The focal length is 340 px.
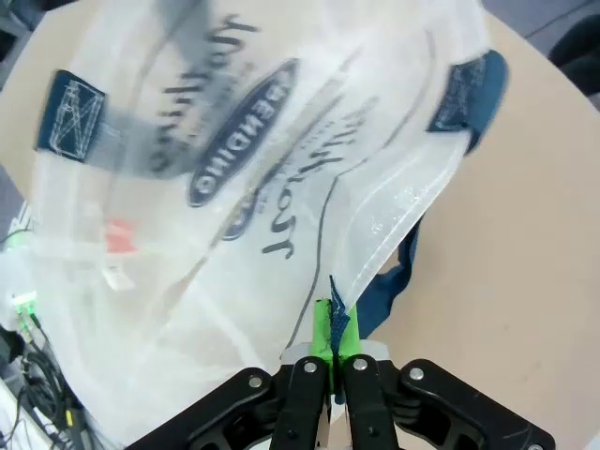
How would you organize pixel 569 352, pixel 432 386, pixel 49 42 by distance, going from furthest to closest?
pixel 49 42
pixel 569 352
pixel 432 386

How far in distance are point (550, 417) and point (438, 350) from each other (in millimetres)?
199

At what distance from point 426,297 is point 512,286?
9.9 centimetres

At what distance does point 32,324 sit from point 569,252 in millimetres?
974

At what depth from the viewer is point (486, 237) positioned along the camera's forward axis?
1.052ft

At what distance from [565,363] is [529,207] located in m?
0.20

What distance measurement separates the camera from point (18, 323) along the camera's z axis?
0.59 meters

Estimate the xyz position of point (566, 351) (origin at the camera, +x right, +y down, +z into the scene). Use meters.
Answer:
(0.319, 0.136, 0.293)

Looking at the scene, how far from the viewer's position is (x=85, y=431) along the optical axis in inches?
25.22

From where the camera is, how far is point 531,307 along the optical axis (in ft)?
1.01

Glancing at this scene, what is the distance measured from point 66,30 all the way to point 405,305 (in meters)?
0.72

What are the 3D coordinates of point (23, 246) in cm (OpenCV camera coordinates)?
(-65.4, 2.6, 64.2)

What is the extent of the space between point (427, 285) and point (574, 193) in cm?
20.9

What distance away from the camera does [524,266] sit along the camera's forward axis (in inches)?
12.19

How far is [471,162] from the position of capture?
0.32m

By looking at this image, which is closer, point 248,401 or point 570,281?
point 248,401

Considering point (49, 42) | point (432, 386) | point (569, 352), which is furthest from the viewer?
point (49, 42)

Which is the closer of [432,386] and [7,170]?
[432,386]

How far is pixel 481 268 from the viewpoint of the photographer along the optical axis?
32.2cm

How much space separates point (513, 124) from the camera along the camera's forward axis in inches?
12.26

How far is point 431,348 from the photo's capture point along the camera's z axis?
0.33 m

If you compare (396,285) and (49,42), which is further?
(49,42)

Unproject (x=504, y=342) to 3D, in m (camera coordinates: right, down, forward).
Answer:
(0.230, 0.118, 0.314)
